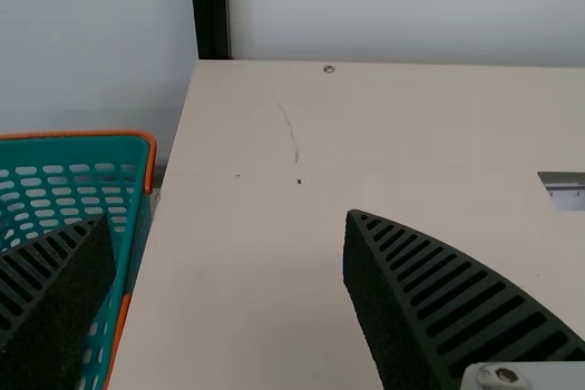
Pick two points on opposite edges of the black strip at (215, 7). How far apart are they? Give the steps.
True size ≈ 4.1 cm
Edges: (193, 9), (228, 7)
Size in the image = √((228 − 193)² + (9 − 7)²) = 35 px
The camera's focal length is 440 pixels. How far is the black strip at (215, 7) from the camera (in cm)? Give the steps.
Depth = focal length × true size ÷ size in the image = 440 × 4.1 ÷ 35 = 51.5 cm
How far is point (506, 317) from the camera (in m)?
0.084
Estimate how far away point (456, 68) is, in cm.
54.6
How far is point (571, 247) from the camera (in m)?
0.357
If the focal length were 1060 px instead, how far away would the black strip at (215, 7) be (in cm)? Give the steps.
Depth = focal length × true size ÷ size in the image = 1060 × 4.1 ÷ 35 = 124.2 cm
